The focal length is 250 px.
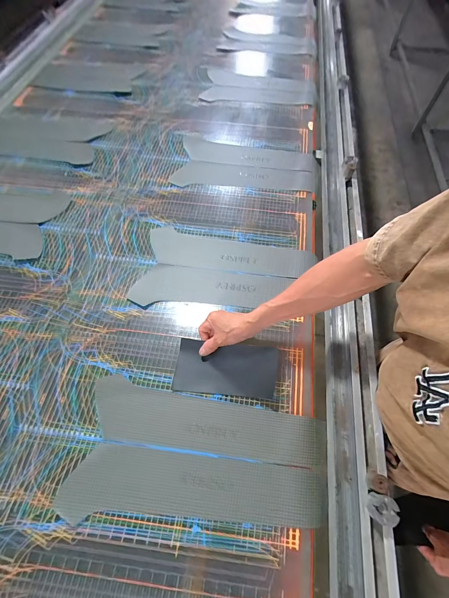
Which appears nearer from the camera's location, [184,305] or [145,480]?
[145,480]

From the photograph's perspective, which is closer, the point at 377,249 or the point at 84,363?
the point at 377,249

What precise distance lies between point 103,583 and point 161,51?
1733 millimetres

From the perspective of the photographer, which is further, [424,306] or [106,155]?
[106,155]

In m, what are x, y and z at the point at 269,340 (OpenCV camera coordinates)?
(0.099, 0.092, 0.504)

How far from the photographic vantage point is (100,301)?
573 millimetres

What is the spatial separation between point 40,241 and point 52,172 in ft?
0.856

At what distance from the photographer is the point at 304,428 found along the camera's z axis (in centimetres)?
41.6

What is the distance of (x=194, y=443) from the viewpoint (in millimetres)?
421

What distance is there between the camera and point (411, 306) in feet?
0.892

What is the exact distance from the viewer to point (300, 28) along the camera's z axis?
3.987 ft

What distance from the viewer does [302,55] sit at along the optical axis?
1.087 meters

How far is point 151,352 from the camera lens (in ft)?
1.670

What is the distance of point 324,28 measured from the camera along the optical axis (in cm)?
128.9

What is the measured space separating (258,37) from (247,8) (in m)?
0.388

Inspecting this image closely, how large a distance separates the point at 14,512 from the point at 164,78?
138.4 cm

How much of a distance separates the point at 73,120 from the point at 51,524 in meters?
1.128

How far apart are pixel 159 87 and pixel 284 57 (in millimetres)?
543

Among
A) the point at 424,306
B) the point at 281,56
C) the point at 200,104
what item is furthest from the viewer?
the point at 281,56

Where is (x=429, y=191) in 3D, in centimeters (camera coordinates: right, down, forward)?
(133.4, -68.1, 155.1)

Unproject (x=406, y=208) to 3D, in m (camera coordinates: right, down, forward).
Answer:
(1.083, -0.521, 1.419)

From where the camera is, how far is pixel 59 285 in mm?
599

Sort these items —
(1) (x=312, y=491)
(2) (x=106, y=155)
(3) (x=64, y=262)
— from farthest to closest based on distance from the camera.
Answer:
1. (2) (x=106, y=155)
2. (3) (x=64, y=262)
3. (1) (x=312, y=491)
